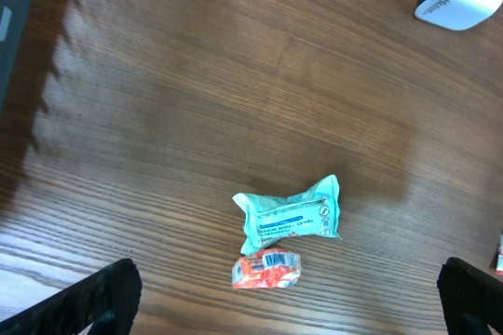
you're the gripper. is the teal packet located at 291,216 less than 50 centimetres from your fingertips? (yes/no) Yes.
